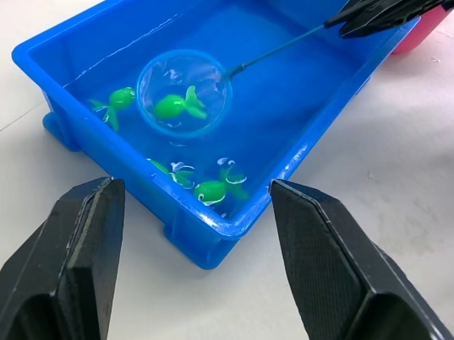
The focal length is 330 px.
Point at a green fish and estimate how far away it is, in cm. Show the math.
Pixel: (177, 105)
Edges: (157, 103), (201, 102)
Span in the image = sqrt((201 - 157)**2 + (103 - 102)**2) = 44 px
Real span ~ 3.3 cm
Distance = focal length * real span / span in the image = 330 * 3.3 / 44 = 24.8 cm
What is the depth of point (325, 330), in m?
0.07
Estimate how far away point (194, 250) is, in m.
0.21
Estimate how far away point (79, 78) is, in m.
0.25
